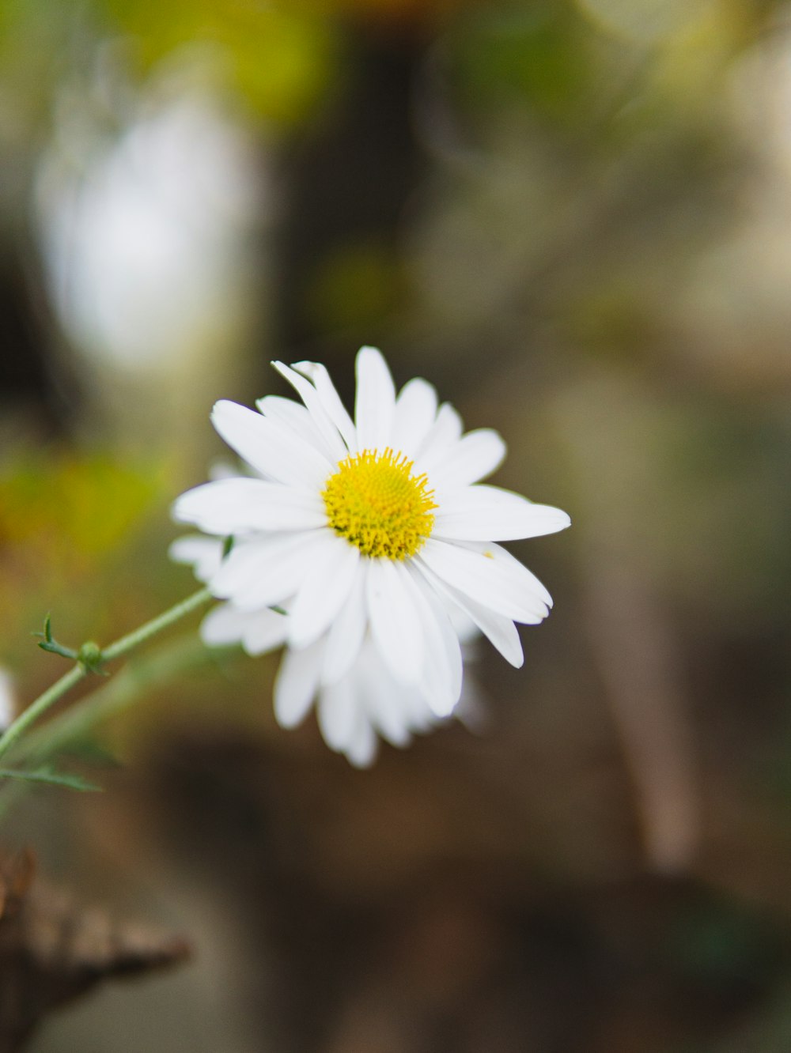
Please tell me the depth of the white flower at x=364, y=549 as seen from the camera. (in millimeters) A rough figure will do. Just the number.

127

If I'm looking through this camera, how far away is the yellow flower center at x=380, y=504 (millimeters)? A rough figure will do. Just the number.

125

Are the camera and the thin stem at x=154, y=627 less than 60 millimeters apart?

No

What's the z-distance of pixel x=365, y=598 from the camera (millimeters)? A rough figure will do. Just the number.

124

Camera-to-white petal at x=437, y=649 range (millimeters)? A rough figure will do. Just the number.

121

